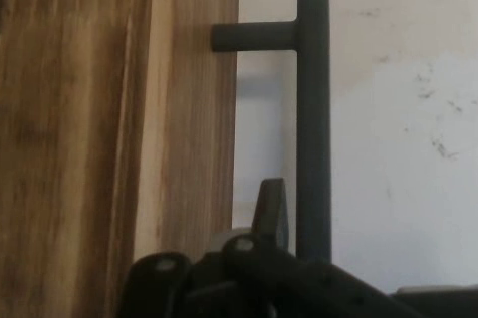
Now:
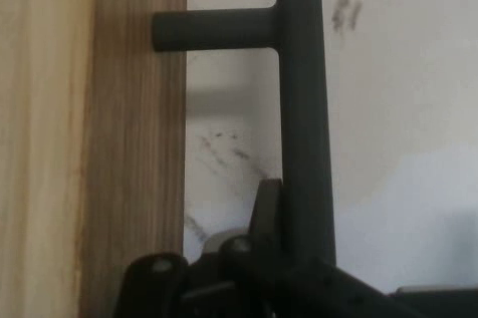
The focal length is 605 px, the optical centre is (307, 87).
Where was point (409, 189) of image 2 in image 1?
out of view
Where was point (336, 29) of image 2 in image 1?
out of view
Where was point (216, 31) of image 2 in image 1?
moved
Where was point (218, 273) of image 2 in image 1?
on the gripper
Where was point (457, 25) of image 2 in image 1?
out of view
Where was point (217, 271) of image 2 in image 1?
on the gripper
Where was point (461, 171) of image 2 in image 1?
out of view
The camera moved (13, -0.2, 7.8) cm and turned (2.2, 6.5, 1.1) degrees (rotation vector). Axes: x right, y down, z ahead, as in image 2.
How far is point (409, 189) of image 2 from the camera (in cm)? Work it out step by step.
Same point in image 1: out of view, so can't triangulate
Depth by eye ≈ 24.9 cm
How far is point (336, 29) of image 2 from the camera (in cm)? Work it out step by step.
Same point in image 1: out of view, so can't triangulate
Depth by eye ≈ 26.9 cm
